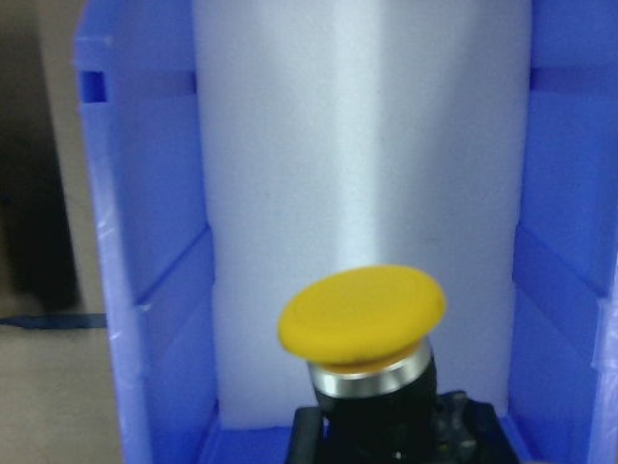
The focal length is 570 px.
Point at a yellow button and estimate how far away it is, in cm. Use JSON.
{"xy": [363, 314], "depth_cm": 14.5}
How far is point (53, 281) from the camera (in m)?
0.36
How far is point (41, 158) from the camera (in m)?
0.34
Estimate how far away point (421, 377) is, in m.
0.14
